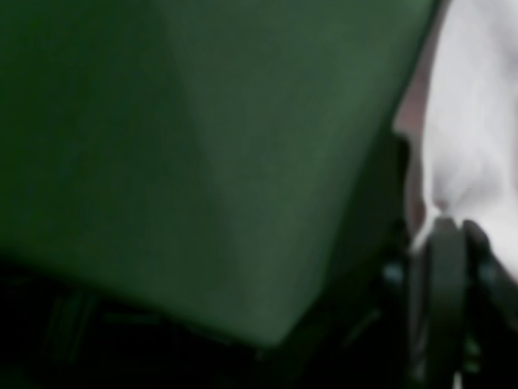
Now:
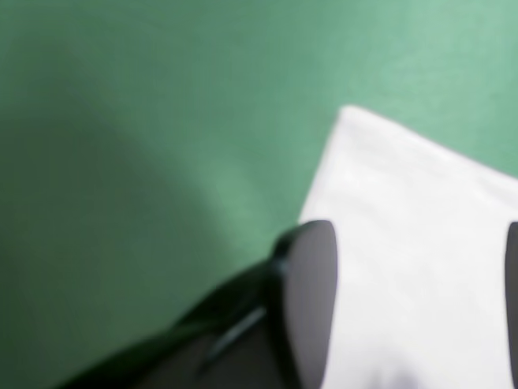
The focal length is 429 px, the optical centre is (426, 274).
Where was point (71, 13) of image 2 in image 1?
out of view
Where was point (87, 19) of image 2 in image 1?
out of view
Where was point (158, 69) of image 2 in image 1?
out of view
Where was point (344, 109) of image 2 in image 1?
out of view
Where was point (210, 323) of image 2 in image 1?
on the gripper
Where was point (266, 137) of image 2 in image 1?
out of view
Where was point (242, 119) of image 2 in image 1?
out of view
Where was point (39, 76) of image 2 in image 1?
out of view
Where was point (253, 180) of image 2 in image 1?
out of view
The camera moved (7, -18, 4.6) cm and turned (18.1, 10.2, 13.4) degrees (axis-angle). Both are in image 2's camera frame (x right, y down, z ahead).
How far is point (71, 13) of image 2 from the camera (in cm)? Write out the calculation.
In image 1: out of view, so can't triangulate
Estimated depth ≈ 17.2 cm
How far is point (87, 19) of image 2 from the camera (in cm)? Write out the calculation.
In image 1: out of view, so can't triangulate
Estimated depth ≈ 17.3 cm
